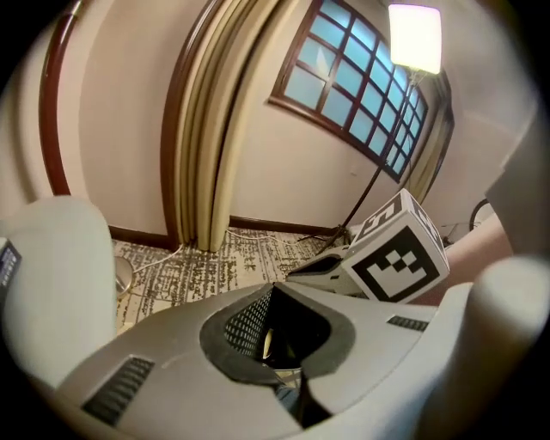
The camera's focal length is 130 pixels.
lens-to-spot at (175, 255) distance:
662 millimetres
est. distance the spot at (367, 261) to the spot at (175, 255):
890 millimetres
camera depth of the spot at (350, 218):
706 millimetres
